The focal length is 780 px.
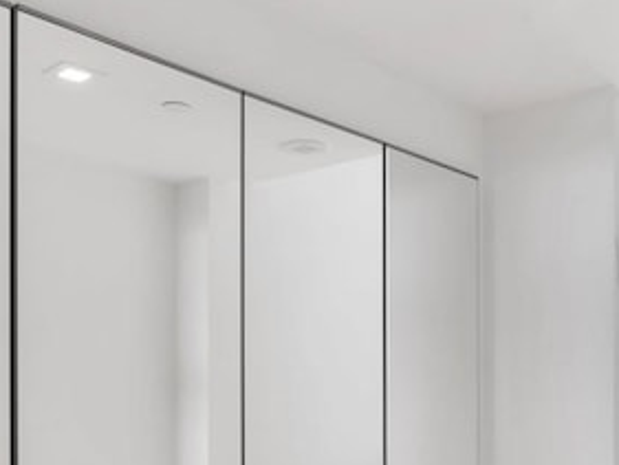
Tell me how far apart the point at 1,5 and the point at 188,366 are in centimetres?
75

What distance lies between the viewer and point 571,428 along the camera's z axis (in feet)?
7.66

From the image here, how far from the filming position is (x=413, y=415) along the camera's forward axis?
2266 millimetres

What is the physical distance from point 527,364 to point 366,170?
0.85 meters

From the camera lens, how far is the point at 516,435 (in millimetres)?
2459

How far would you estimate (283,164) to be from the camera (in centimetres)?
196

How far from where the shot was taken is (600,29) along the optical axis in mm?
2041

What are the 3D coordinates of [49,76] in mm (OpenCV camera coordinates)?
(-462, -271, 1484)

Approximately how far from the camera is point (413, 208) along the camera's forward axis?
7.65ft

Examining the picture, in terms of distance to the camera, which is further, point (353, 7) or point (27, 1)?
point (353, 7)

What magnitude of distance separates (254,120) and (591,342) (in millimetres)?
1245

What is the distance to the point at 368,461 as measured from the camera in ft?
6.95

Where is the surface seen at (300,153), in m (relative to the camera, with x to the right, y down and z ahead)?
(-0.02, -0.19, 2.01)

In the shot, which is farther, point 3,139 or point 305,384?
point 305,384

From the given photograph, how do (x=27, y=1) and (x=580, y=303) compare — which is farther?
(x=580, y=303)

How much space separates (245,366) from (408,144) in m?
0.94

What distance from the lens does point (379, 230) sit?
2.22 m

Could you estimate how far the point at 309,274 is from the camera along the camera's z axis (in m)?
2.01

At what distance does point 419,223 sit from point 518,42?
0.57 meters

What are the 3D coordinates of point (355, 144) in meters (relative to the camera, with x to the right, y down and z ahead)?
(0.13, -0.23, 2.18)

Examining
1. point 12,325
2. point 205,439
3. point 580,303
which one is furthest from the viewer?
point 580,303

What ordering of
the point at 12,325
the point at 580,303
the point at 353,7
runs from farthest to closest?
the point at 580,303 > the point at 353,7 > the point at 12,325

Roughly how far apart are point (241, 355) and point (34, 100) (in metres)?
0.68
